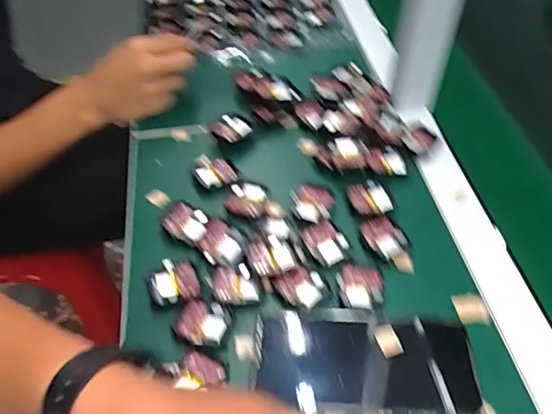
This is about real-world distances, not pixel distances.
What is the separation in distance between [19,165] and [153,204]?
224 mm

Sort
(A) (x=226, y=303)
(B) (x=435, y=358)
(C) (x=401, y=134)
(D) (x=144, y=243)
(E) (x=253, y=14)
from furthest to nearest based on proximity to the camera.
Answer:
(E) (x=253, y=14) → (C) (x=401, y=134) → (D) (x=144, y=243) → (A) (x=226, y=303) → (B) (x=435, y=358)

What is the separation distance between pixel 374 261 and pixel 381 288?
0.030m

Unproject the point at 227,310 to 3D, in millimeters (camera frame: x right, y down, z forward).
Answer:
(-39, 84, 417)

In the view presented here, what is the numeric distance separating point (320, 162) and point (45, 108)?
1.075ft

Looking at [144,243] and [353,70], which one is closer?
[144,243]

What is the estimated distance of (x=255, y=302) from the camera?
42.5 centimetres

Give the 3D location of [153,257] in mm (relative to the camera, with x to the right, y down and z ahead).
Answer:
(-110, 45, 457)

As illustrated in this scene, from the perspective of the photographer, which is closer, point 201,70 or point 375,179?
point 375,179

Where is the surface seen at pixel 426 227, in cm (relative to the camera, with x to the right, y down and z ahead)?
(13.9, 1.9, 47.3)

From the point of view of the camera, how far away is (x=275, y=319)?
408mm

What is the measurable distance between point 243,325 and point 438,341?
15.1cm

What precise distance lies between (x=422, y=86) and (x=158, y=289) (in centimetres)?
36.3

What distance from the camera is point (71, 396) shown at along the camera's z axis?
271mm

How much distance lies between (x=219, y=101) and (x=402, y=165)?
221 mm

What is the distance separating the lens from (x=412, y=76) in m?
0.568

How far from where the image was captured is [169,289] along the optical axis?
1.427ft

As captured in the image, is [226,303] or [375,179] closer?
[226,303]

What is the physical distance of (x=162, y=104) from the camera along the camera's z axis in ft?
1.943

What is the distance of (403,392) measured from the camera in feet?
1.193

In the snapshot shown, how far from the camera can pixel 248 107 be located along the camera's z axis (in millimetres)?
582

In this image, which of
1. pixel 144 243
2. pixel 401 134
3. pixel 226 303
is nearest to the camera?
pixel 226 303

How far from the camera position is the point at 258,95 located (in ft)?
1.965
